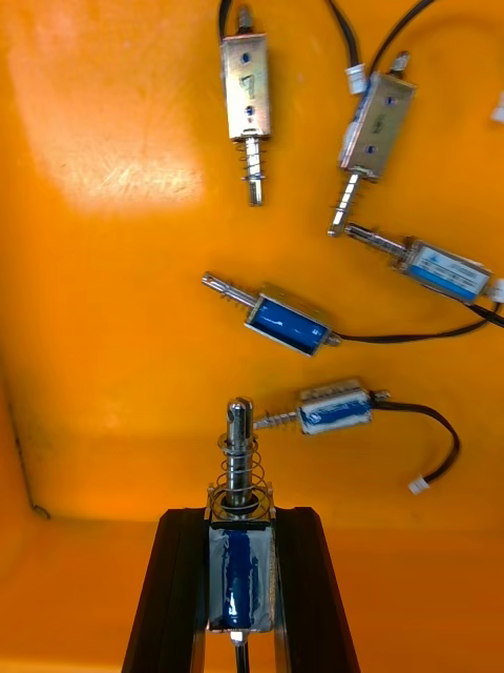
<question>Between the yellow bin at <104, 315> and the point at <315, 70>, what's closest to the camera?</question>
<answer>point at <315, 70></answer>
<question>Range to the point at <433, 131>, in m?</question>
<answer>0.145</answer>
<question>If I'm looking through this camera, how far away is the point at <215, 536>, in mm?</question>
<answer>93</answer>
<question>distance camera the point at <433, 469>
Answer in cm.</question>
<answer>19.1</answer>
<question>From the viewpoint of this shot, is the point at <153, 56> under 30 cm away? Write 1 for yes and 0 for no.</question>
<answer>1</answer>
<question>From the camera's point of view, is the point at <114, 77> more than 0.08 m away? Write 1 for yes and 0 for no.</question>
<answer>1</answer>
